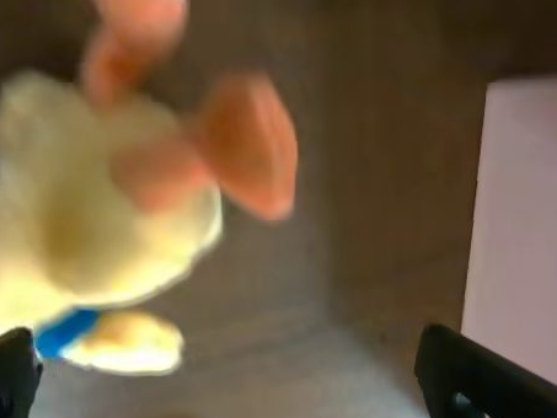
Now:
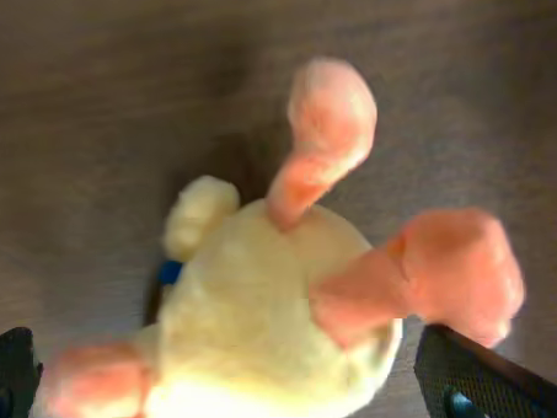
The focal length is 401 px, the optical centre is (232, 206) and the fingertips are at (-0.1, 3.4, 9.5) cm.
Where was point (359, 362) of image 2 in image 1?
[168, 227]
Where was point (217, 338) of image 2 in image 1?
[21, 210]
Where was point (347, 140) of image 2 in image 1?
[144, 7]
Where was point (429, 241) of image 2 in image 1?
[213, 111]
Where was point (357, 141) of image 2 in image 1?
[157, 14]
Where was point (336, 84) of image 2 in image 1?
out of view
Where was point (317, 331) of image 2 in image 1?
[118, 195]
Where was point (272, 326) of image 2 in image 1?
[69, 187]
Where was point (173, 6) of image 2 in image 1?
out of view
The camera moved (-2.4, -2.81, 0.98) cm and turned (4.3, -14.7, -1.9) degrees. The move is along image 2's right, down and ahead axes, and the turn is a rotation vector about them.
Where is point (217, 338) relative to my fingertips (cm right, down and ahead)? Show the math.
Match in image 1: (21, 210)
Lens distortion: small
With the camera's turn undone = (21, 210) rotated by (-4.3, 14.7, 1.9) degrees = (138, 234)
Disparity in y = 234 - 338 = -104 px
Pixels from centre = 234 - 206 = 28 px
Depth = (focal length × move down - pixels from centre × move ahead) / disparity = (401 × (-2.81) - 28 × 0.98) / (-104) = (-1126.81 - 27.44) / (-104) = -1154.25 / (-104) = 11.1 cm
Right of the camera = (x - centre x) × depth / focal length = (217 - 232) × 11.1 / 401 = -0.4 cm
Down from the camera = (y - centre y) × depth / focal length = (338 - 206) × 11.1 / 401 = 3.7 cm
Offset = (right, down, depth) - fingertips = (-0.4, 3.7, 11.1) - (-0.1, 3.4, 9.5) = (-0.3, 0.3, 1.6) cm
Between the fingers? maybe
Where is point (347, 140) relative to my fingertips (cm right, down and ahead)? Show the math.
Match in image 1: (144, 7)
Lens distortion: small
With the camera's turn undone = (144, 7) rotated by (-4.3, 14.7, 1.9) degrees = (255, 46)
Disparity in y = 46 - 140 = -94 px
Pixels from centre = 46 - 206 = -160 px
Depth = (focal length × move down - pixels from centre × move ahead) / disparity = (401 × (-2.81) - (-160) × 0.98) / (-94) = (-1126.81 - (-156.8)) / (-94) = -970.01 / (-94) = 10.3 cm
Right of the camera = (x - centre x) × depth / focal length = (347 - 232) × 10.3 / 401 = 3.0 cm
Down from the camera = (y - centre y) × depth / focal length = (140 - 206) × 10.3 / 401 = -1.7 cm
Offset = (right, down, depth) - fingertips = (3.0, -1.7, 10.3) - (-0.1, 3.4, 9.5) = (3.1, -5.1, 0.8) cm
Between the fingers? no
